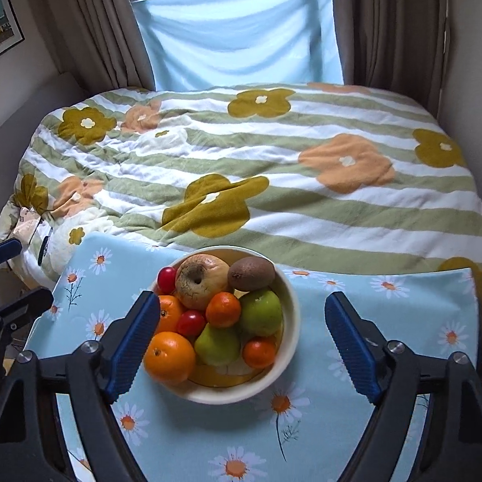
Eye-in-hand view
How much is the width of the brown kiwi? Answer: Maybe 5.3 cm.
Which object has the greater depth, the tomato at pixel (x=166, y=280) or the daisy-print cloth at pixel (x=302, y=429)? Answer: The tomato, it's more distant.
At what distance from the camera does the brown kiwi appear? Answer: Depth: 26.6 cm.
If you stretched a string from the tomato at pixel (x=166, y=280) straight to the daisy-print cloth at pixel (x=302, y=429), how long would it be? Answer: Somewhere around 24.9 cm.
